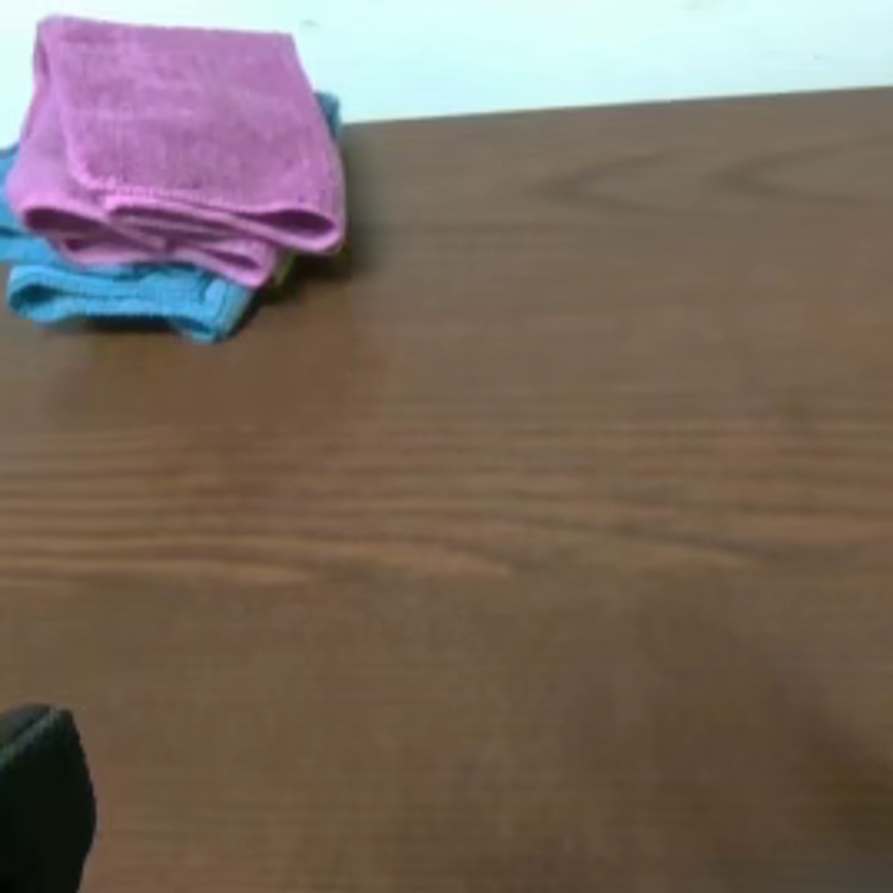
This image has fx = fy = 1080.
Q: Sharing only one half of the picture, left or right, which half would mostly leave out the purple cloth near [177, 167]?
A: right
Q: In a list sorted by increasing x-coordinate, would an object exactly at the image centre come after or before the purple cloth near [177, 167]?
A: after
